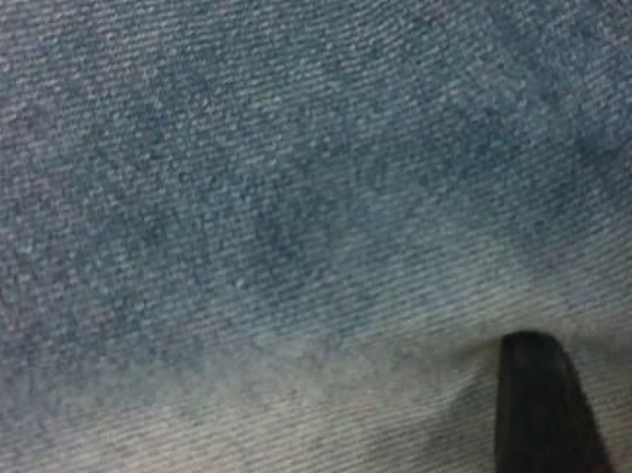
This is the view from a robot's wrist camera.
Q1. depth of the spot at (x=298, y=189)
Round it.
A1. Maybe 0.12 meters.

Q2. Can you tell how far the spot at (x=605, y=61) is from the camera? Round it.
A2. Maybe 0.12 meters.

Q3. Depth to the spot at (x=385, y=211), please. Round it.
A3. Roughly 0.12 meters.

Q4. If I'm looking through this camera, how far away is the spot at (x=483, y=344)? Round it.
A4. Around 0.12 meters.

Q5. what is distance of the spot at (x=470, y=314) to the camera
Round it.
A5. Its depth is about 0.12 meters.

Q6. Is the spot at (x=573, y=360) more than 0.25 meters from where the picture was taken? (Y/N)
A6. N.

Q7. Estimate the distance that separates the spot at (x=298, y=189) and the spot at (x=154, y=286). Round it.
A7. Roughly 0.02 meters in a straight line.

